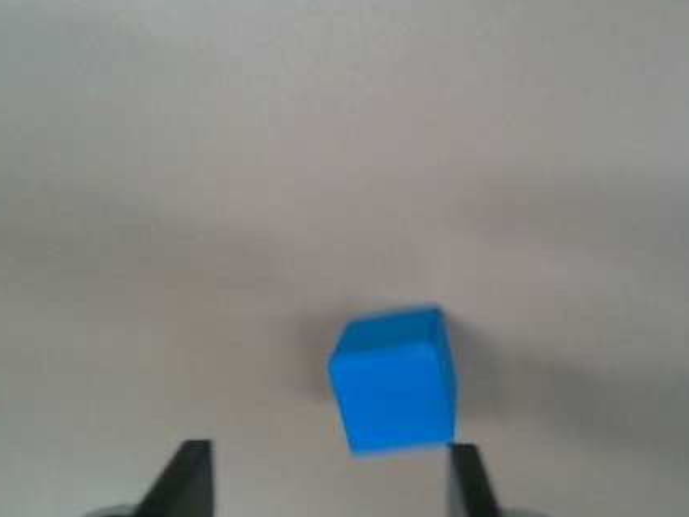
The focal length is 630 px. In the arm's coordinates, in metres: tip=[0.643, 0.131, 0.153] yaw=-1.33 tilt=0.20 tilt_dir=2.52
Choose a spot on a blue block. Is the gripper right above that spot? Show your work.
Blue block: pixel (395, 377)
Where the gripper would land: (382, 337)
Offset right in the image ≈ 0.007 m
Offset up in the image ≈ -0.014 m
Image right, in the arm's axes = (cos(yaw), sin(yaw)) = (cos(-1.33), sin(-1.33)) = (0.238, -0.971)
Image up, in the arm's axes = (-sin(yaw), cos(yaw)) = (0.971, 0.238)
Move = offset right × image right + offset up × image up = 0.007 × (0.238, -0.971) + (-0.014) × (0.971, 0.238) = (-0.012, -0.010) m
New position = tip + move = (0.643, 0.131) + (-0.012, -0.010) = (0.631, 0.121) m
Length of the move = √((-0.012)² + (-0.010)²) = 0.016 m
Lined up (within 0.02 m)? 0.016 < 0.02, so yes
